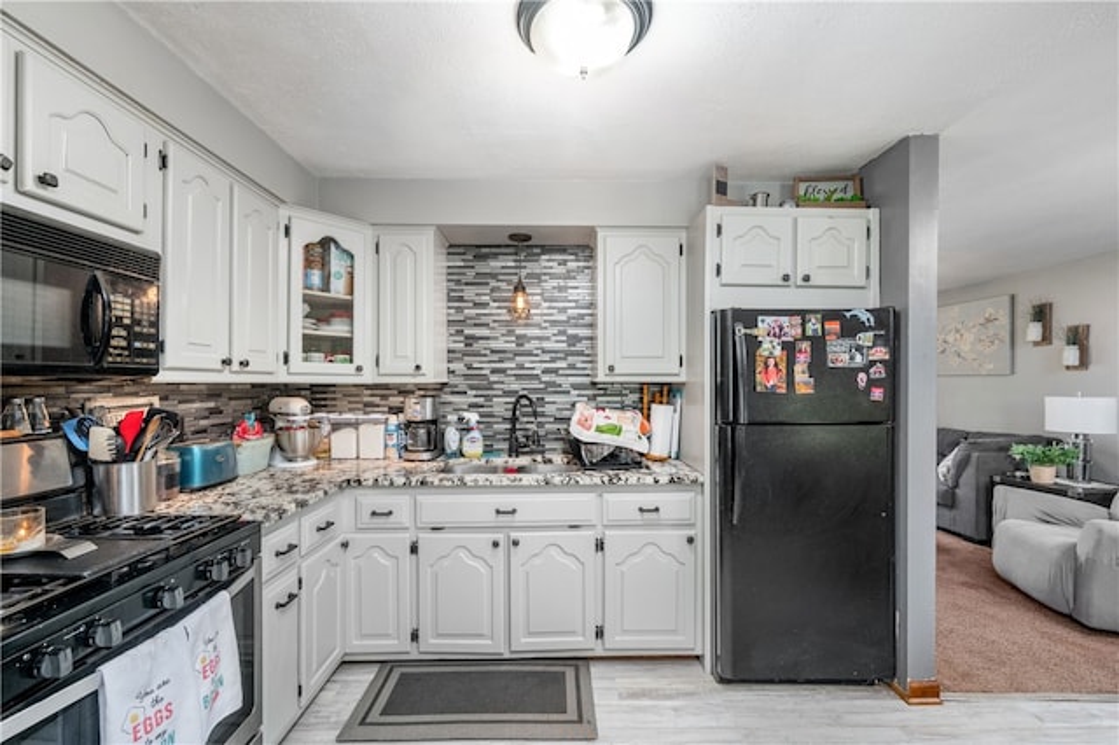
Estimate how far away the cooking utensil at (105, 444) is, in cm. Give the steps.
Endpoints: (103, 426), (103, 462)
Real span ≈ 10.9 cm
Span in the image = 462 - 426 = 36 px
Focal length ≈ 540 px
Depth = focal length × real span / span in the image = 540 × 10.9 / 36 = 163.5 cm
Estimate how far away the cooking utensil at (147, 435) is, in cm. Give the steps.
Endpoints: (159, 414), (133, 460)
Real span ≈ 16.5 cm
Span in the image = √((159 - 133)² + (460 - 414)²) = 53 px
Depth = focal length × real span / span in the image = 540 × 16.5 / 53 = 168.1 cm
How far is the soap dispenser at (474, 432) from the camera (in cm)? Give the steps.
Endpoints: (473, 412), (472, 459)
Real span ≈ 25.2 cm
Span in the image = √((473 - 472)² + (459 - 412)²) = 47 px
Depth = focal length × real span / span in the image = 540 × 25.2 / 47 = 289.5 cm
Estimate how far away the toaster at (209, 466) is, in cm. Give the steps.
Endpoints: (178, 466), (237, 466)
Real span ≈ 22.1 cm
Span in the image = 237 - 178 = 59 px
Depth = focal length × real span / span in the image = 540 × 22.1 / 59 = 202.3 cm
